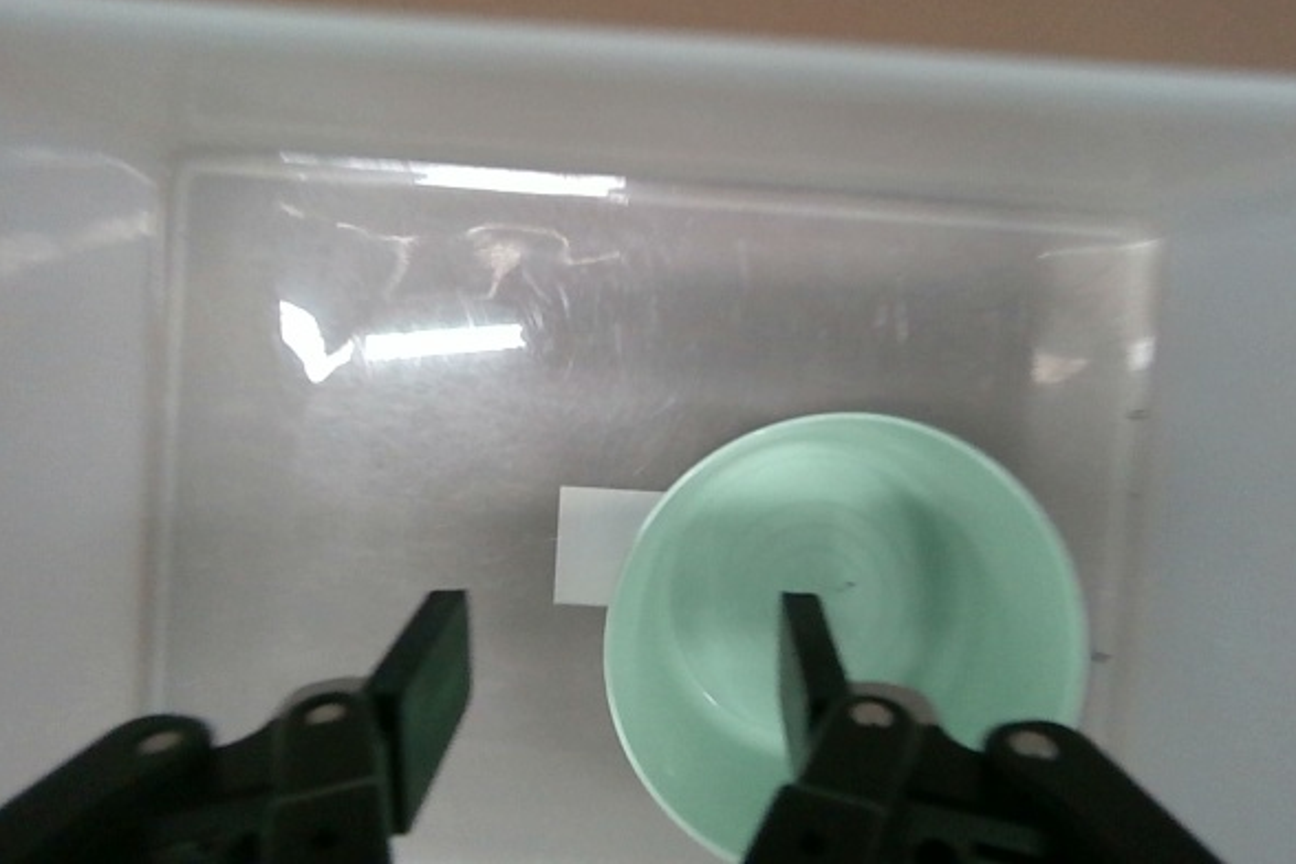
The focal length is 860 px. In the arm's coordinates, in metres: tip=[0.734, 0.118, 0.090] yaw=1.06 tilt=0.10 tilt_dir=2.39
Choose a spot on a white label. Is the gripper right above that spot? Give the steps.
White label: at (602, 543)
Going straight down, the gripper lands at: (629, 590)
Gap right in the image ≈ -0.009 m
Gap up in the image ≈ 0.004 m
Image right, in the arm's axes = (cos(yaw), sin(yaw)) = (cos(1.06), sin(1.06)) = (0.489, 0.872)
Image up, in the arm's axes = (-sin(yaw), cos(yaw)) = (-0.872, 0.489)
Move = gap right × image right + gap up × image up = -0.009 × (0.489, 0.872) + 0.004 × (-0.872, 0.489) = (-0.008, -0.006) m
New position = tip + move = (0.734, 0.118) + (-0.008, -0.006) = (0.726, 0.112) m
Length of the move = √((-0.008)² + (-0.006)²) = 0.010 m
Lined up (within 0.02 m)? 0.010 < 0.02, so yes
